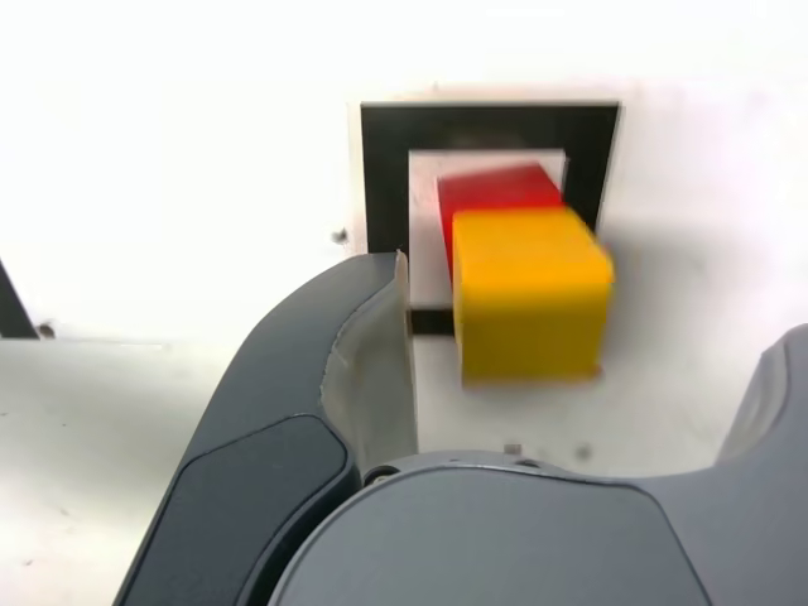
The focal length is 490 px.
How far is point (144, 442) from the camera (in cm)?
28.3
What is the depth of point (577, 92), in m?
0.180
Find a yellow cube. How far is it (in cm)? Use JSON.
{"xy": [534, 277], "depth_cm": 13.3}
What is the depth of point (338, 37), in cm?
17.4
